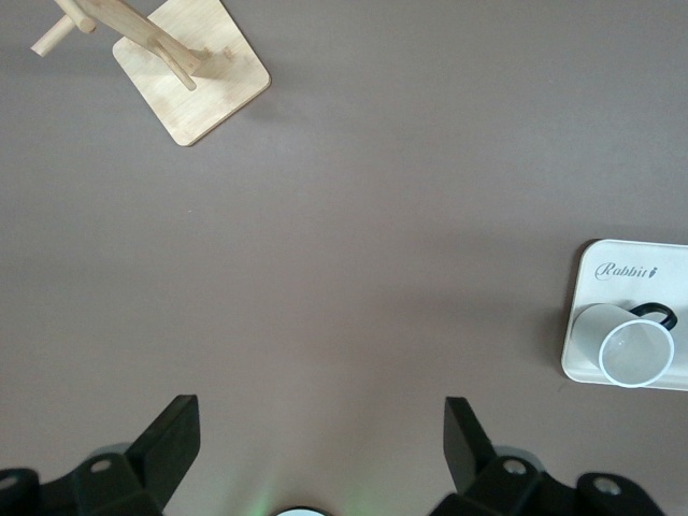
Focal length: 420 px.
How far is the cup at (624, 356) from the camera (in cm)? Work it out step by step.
Real span: about 10.3 cm
Edges: (623, 309), (626, 386)
Apparent span = sqrt((626 - 623)^2 + (386 - 309)^2) = 77 px
Depth = focal length * real span / apparent span = 420 * 10.3 / 77 = 56.2 cm
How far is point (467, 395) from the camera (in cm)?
65.1
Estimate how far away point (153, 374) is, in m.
0.661
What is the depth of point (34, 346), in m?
0.658
